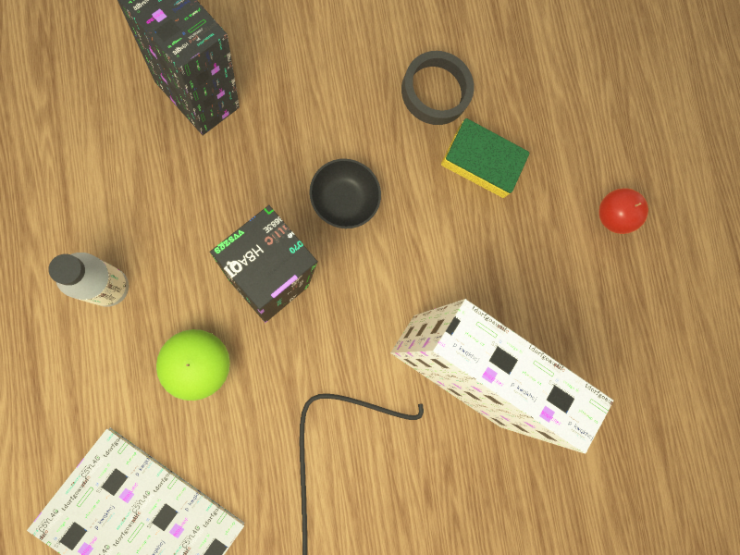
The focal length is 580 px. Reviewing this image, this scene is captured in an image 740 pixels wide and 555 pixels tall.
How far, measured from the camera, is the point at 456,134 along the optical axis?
790mm

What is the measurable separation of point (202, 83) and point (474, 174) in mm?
363

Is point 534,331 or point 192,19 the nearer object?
point 192,19

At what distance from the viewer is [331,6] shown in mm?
811

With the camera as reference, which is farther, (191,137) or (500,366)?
(191,137)

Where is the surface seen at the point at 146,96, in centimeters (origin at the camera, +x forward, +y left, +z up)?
(75.4, 29.1, 23.6)

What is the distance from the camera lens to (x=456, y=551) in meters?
0.734

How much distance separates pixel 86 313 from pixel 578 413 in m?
0.573

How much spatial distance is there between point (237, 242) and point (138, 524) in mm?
372

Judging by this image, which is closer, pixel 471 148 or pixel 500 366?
pixel 500 366

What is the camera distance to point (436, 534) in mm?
733

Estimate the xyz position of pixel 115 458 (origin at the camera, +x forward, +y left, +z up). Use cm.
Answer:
(67.6, 29.8, -21.1)

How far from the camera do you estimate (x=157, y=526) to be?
0.673 meters

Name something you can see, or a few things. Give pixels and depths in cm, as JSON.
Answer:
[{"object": "bowl", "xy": [345, 193], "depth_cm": 77.2}, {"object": "sponge", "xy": [485, 158], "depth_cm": 78.1}, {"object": "box", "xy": [502, 376], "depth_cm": 54.7}]

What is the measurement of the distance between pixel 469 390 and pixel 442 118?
0.375 m

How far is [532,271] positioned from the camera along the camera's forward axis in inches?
31.55

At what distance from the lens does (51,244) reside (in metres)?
0.711

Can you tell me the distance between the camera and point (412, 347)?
2.115 ft
